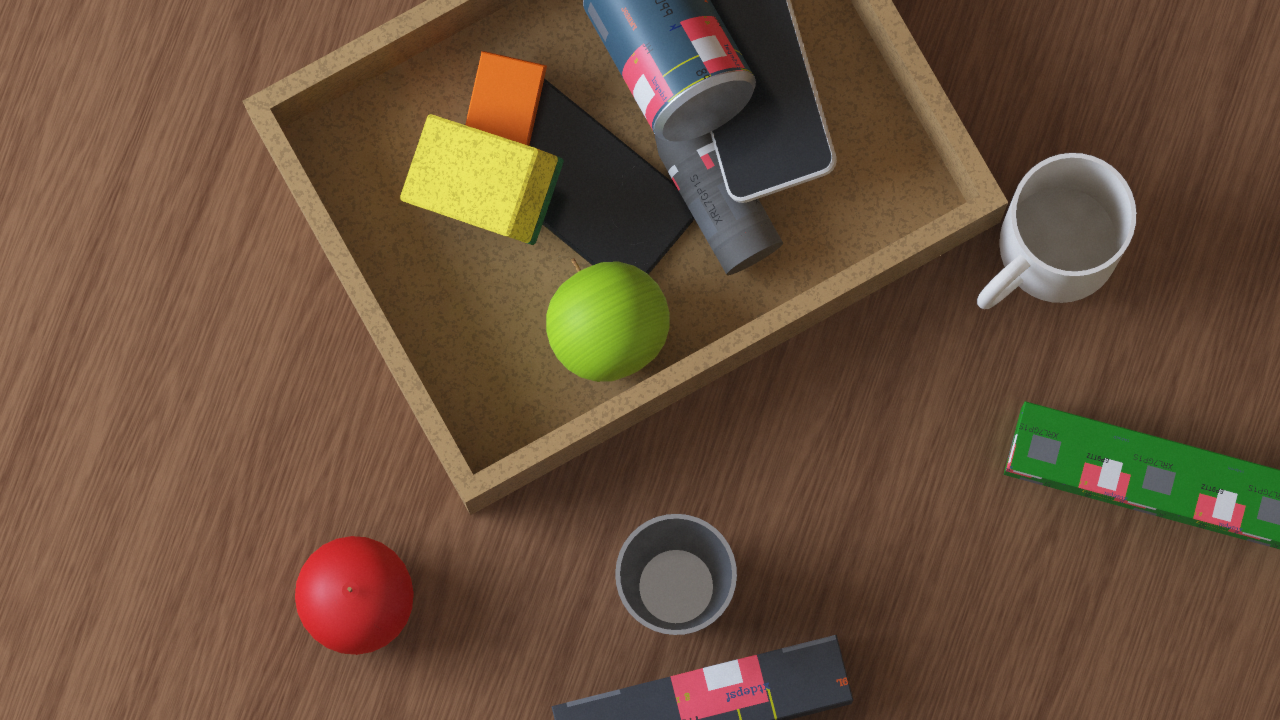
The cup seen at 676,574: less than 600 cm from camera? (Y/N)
Y.
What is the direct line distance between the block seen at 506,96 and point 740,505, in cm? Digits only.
31
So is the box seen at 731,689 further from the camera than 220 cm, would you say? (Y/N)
Y.
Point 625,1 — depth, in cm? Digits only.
299
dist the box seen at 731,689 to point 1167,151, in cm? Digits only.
46
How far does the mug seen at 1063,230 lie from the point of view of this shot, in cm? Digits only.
306
